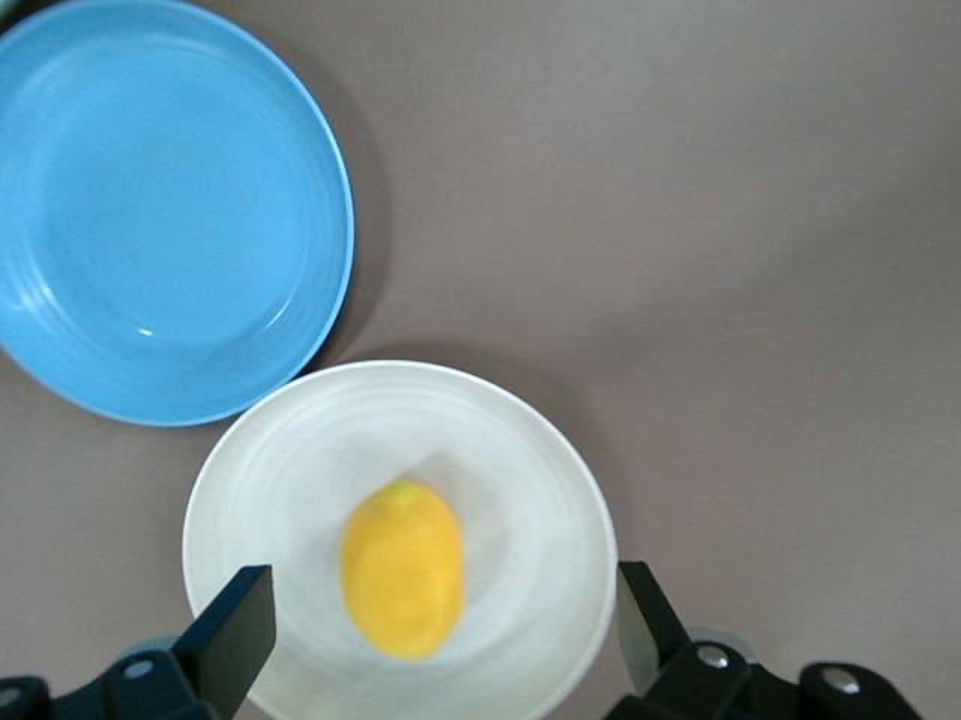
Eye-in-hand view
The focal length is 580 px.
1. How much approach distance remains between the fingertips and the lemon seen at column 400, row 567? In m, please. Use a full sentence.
The approach-axis offset between the TCP and the lemon seen at column 400, row 567 is 0.090 m.
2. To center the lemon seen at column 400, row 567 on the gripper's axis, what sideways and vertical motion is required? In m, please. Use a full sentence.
The alignment correction needed for the lemon seen at column 400, row 567 in the gripper frame is 0.026 m left and 0.042 m down.
